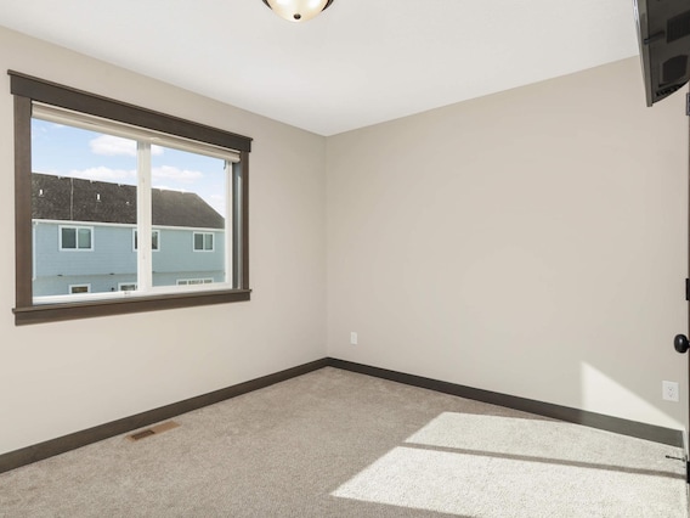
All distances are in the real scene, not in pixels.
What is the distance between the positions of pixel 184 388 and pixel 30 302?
49.8 inches

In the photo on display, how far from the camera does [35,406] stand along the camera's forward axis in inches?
97.2

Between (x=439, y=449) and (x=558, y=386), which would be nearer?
(x=439, y=449)

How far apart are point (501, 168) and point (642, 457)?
2.15 metres

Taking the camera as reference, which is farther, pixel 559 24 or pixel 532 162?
pixel 532 162

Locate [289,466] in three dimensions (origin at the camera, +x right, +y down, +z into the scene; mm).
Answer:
(-322, 1200, 2449)

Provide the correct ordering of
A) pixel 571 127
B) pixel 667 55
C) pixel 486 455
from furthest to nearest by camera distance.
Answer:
1. pixel 571 127
2. pixel 486 455
3. pixel 667 55

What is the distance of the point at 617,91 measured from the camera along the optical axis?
9.64 ft

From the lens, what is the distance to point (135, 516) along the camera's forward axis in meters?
1.96

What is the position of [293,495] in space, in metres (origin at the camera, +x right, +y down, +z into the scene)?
(-0.27, 1.21, 2.17)

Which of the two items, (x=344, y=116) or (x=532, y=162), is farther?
(x=344, y=116)

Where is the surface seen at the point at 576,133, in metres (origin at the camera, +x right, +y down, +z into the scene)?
(1.65, -0.90, 3.11)

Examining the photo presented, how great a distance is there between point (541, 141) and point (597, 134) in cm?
36

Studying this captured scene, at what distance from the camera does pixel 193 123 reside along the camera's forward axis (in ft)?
10.9

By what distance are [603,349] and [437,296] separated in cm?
129

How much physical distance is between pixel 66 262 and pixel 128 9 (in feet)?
5.16

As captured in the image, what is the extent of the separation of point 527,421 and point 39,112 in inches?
151

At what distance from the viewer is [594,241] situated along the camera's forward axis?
3.04m

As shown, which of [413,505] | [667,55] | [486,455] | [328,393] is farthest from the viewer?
[328,393]

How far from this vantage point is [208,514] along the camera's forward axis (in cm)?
199

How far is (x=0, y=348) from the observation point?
7.69 ft

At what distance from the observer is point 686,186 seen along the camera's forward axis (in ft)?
8.90

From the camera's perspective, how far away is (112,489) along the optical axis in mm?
2170
